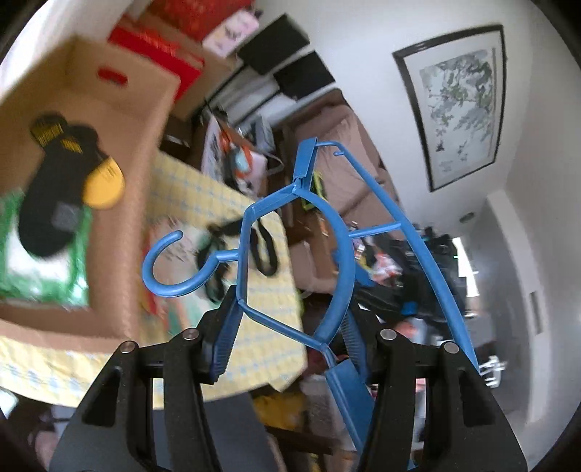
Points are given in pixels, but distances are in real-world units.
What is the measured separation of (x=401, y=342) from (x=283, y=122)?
1.253 m

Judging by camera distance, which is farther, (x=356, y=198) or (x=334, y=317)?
(x=356, y=198)

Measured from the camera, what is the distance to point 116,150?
25.6cm

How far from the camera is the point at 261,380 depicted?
1.090 feet

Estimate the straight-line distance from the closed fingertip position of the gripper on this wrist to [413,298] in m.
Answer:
0.176

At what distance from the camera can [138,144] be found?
0.900 ft

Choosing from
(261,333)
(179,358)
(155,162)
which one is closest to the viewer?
(179,358)

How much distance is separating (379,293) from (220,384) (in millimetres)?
261

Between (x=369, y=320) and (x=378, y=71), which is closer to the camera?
(x=369, y=320)

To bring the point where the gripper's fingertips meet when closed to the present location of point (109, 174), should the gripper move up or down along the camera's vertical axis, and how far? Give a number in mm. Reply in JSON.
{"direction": "up", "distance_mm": 120}

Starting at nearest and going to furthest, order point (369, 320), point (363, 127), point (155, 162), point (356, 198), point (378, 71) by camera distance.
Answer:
point (369, 320) < point (155, 162) < point (378, 71) < point (363, 127) < point (356, 198)

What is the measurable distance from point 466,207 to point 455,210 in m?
0.233

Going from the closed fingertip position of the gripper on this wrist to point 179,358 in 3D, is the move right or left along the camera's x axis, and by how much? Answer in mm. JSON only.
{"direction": "left", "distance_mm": 37}

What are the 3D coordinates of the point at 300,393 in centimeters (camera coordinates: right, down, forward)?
(5.7, 78.8, 90.2)

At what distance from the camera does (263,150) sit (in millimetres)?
1010

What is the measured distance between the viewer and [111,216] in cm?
22.6

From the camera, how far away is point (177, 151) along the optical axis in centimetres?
65.2

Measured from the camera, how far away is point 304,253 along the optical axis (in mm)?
1051

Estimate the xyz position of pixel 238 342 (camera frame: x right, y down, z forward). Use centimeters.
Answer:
(-8.4, 18.1, 33.4)

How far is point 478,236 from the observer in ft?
10.344

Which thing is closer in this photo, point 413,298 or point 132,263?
point 132,263

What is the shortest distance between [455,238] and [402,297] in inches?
183.24

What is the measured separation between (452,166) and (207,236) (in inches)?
89.28

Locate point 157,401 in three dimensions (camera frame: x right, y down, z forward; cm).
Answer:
(-16.2, 20.6, 18.1)

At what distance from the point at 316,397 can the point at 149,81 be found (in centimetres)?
118.3

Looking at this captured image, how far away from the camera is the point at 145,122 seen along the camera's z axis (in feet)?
0.988

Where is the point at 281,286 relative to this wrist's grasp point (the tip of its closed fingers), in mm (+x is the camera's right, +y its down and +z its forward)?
(-16, 84, 365)
